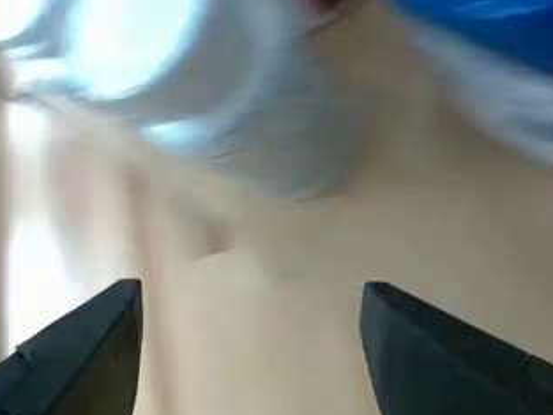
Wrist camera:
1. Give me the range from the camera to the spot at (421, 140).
Around 19.6 centimetres.
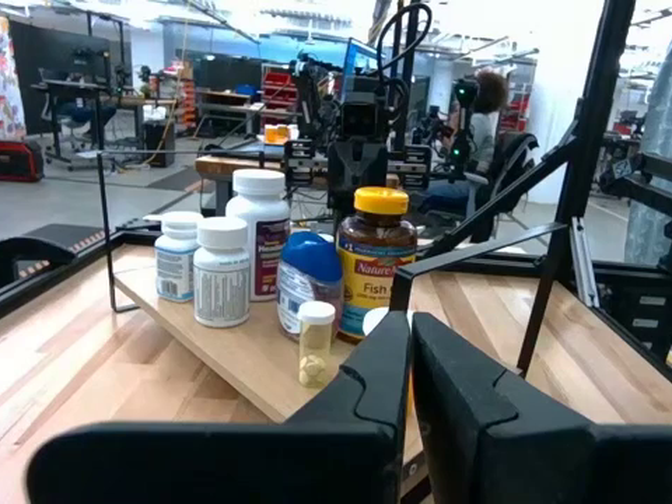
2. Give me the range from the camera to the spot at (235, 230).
Around 41.2 centimetres.
